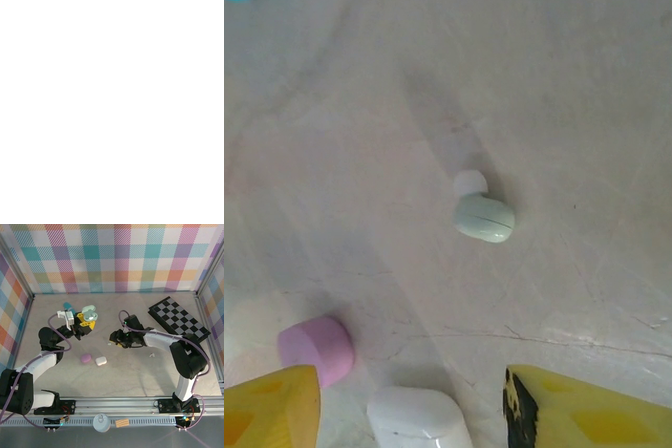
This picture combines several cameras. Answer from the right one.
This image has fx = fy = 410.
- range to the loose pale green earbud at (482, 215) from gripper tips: 6.4 centimeters
